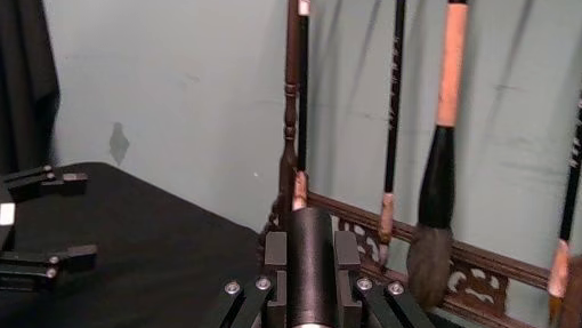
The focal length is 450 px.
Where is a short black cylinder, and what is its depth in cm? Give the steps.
Position in the image: (310, 254)
Opposite edges: (288, 272), (334, 272)
Size in the image = 334 − 288 = 46 px
Physical size ≈ 1.5 cm
Depth = focal length × physical size / size in the image = 450 × 1.5 / 46 = 14.7 cm
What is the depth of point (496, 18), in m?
0.337
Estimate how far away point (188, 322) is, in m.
0.393
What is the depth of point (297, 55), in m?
0.389
